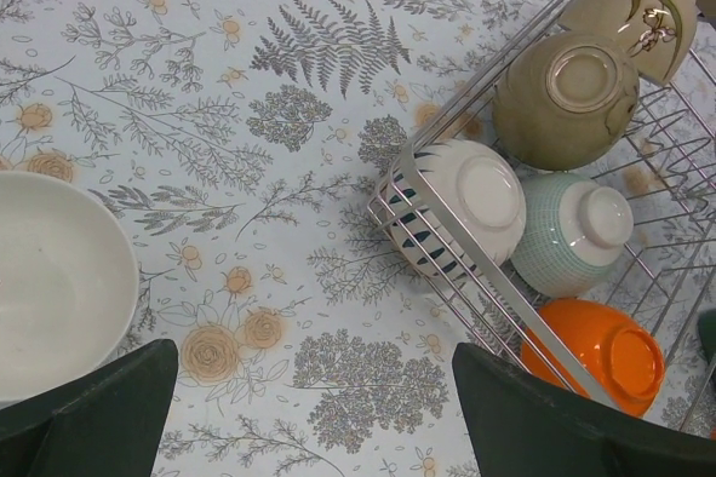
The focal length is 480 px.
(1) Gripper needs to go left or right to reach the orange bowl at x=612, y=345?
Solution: right
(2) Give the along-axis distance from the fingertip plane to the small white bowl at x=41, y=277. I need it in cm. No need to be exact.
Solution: 11 centimetres
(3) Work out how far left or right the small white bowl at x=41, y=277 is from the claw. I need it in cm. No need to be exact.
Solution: 17 centimetres left
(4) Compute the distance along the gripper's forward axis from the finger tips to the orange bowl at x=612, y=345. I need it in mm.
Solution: 111 millimetres
